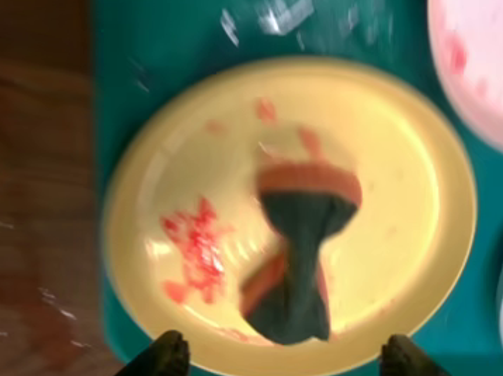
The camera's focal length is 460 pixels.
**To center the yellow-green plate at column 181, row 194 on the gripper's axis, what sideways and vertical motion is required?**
left: 2.0 in / down: 1.2 in

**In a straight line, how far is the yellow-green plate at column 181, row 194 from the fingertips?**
approximately 5.9 in

